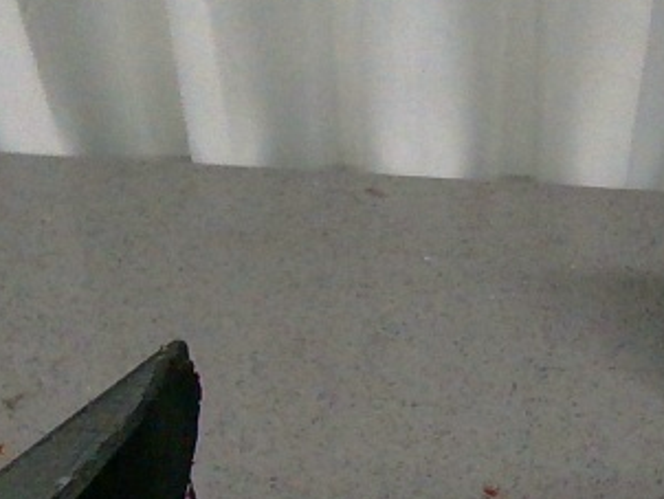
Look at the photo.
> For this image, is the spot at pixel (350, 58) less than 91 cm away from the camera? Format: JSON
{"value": true}
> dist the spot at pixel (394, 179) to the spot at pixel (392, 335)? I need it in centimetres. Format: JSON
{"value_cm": 18}
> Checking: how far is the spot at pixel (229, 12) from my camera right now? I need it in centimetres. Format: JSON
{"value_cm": 61}
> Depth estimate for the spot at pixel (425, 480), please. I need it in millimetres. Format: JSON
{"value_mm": 430}
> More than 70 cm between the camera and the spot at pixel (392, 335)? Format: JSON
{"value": false}
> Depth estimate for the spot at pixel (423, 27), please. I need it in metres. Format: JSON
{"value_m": 0.59}
